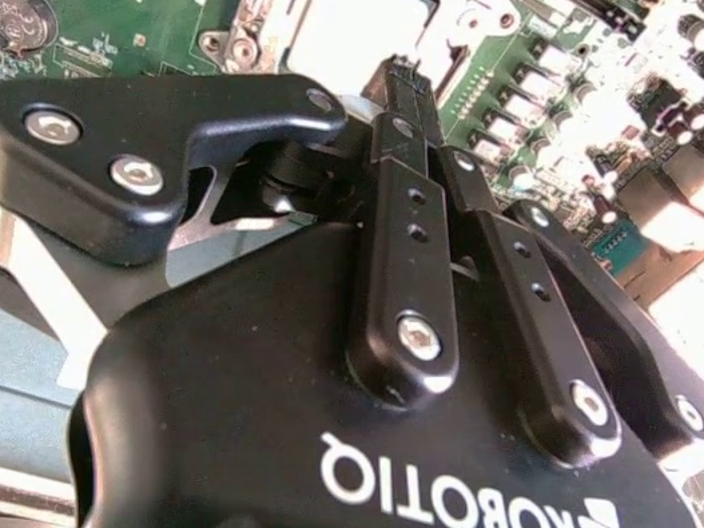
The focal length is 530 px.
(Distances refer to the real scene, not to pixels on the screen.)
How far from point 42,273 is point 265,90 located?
52 millimetres

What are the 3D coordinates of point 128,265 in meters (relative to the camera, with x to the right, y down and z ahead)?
(-0.030, 0.000, 0.071)

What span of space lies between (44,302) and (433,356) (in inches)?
2.09

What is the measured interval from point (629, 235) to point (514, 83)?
0.312ft

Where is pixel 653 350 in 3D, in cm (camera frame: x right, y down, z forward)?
(5.2, 1.5, 9.2)

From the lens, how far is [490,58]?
0.204 m

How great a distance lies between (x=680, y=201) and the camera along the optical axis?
8.48 inches

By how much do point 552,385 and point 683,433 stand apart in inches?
1.11

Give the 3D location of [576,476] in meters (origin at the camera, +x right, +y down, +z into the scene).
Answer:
(0.028, 0.027, 0.066)

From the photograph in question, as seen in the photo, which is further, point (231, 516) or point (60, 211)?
point (60, 211)

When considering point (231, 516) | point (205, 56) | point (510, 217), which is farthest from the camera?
point (205, 56)

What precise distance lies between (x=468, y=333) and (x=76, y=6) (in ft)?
0.642

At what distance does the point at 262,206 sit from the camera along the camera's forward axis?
0.106m

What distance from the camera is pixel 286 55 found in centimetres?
19.8

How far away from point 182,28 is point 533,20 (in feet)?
0.423

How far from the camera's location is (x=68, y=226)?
0.223 feet

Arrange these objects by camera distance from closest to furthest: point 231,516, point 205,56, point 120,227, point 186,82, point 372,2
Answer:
1. point 231,516
2. point 120,227
3. point 186,82
4. point 372,2
5. point 205,56

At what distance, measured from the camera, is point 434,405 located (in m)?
0.065

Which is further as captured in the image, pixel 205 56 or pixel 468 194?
pixel 205 56

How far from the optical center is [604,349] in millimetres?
97

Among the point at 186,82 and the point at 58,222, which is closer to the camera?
the point at 58,222

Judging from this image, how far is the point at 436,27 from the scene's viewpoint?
7.48 inches

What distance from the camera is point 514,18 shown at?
194mm
